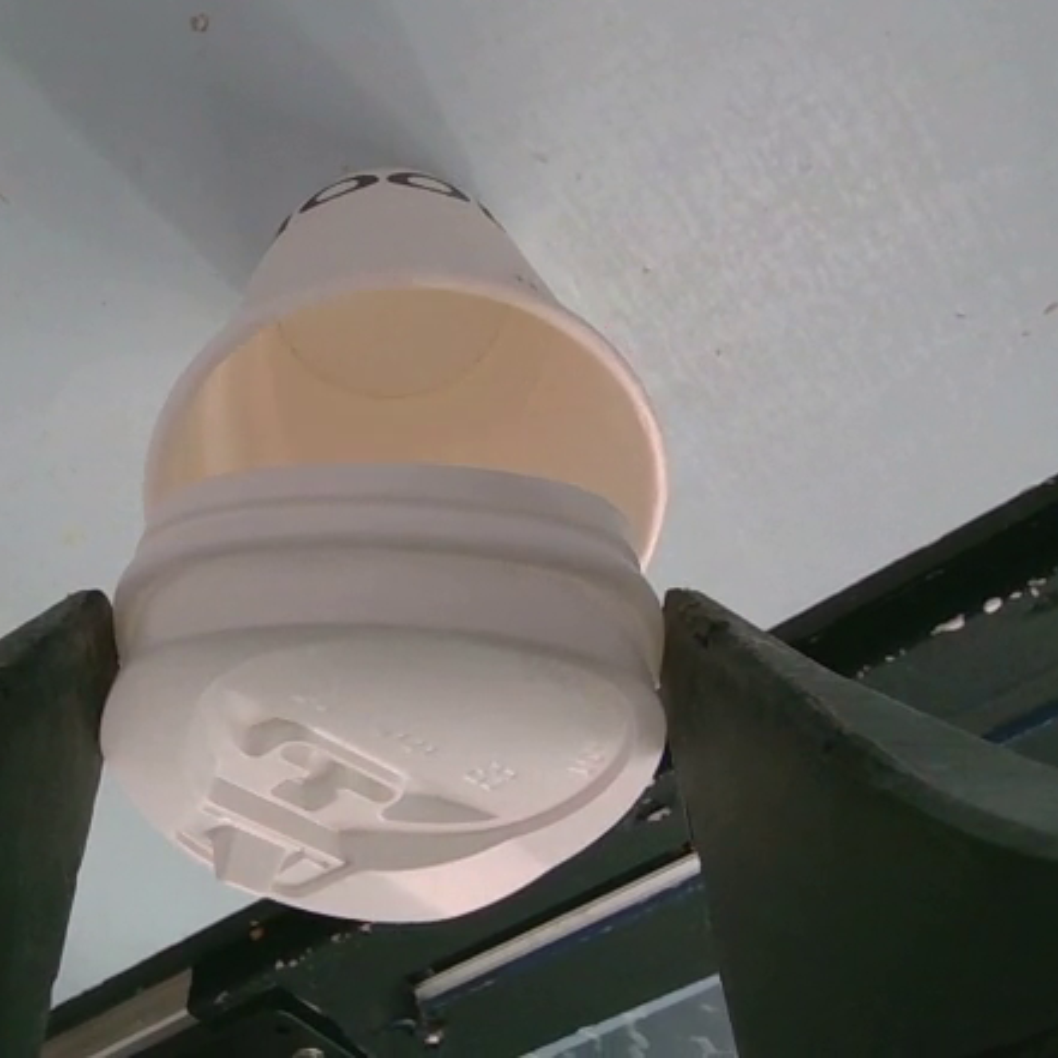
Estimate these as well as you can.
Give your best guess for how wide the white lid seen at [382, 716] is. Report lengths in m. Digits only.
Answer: 0.068
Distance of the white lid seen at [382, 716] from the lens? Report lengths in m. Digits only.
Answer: 0.126
